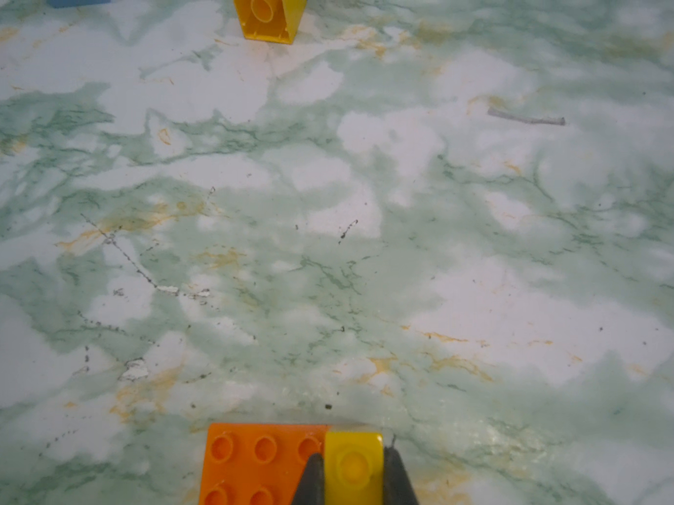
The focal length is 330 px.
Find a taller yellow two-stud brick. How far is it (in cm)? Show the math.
Position in the image: (267, 21)
Edges: (240, 21), (299, 21)
Size in the image = 299 - 240 = 59 px
Physical size ≈ 3.6 cm
Distance from the camera = focal length · physical size / size in the image = 330 · 3.6 / 59 = 20.1 cm
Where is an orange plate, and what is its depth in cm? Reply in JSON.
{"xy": [257, 455], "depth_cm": 11.5}
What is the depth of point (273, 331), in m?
0.148
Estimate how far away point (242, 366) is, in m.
0.143
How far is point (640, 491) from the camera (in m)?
0.124
